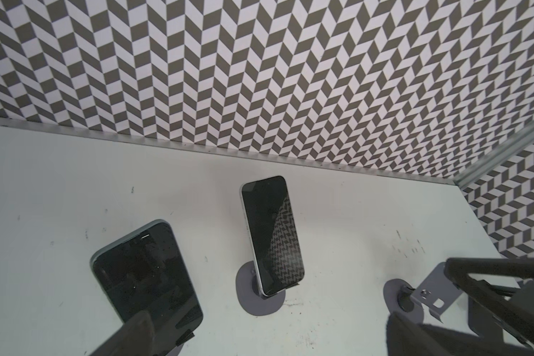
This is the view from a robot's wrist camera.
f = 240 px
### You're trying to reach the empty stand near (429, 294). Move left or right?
right

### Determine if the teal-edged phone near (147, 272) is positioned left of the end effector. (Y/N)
Y

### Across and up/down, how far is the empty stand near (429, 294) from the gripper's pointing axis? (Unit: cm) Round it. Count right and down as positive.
[28, 24]

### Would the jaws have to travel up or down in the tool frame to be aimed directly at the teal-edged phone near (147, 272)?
down

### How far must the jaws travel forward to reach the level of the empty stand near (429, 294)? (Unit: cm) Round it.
22

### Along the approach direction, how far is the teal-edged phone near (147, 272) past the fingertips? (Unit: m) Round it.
0.12

